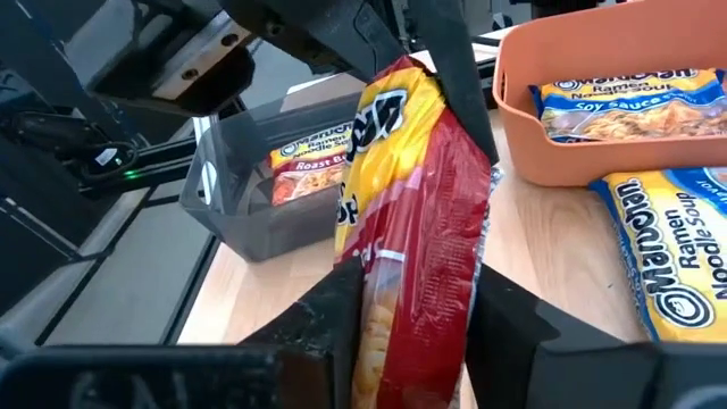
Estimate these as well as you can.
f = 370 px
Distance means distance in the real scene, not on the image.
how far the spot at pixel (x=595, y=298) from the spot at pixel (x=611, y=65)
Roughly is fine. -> 8 in.
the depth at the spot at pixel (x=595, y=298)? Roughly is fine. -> 8 in.
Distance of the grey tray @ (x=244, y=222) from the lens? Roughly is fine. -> 11 in.
